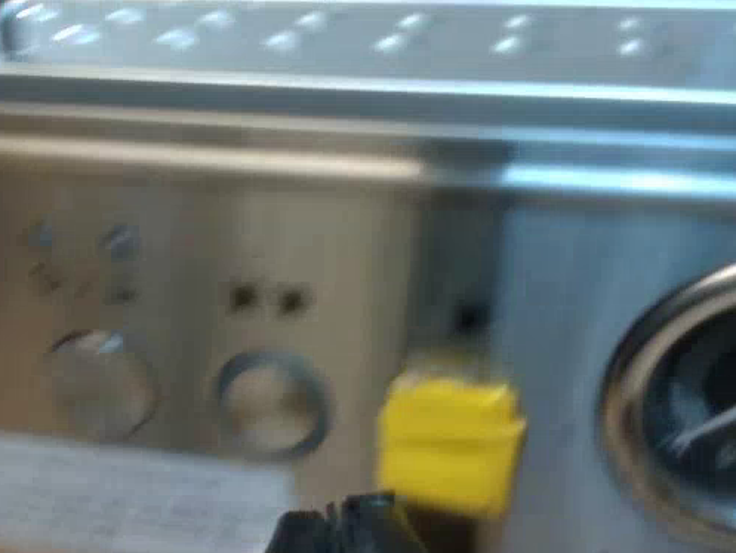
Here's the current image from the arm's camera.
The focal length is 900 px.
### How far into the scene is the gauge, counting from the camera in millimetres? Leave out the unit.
134

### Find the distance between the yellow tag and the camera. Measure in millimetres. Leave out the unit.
143

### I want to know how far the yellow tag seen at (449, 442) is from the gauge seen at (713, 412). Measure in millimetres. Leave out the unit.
39

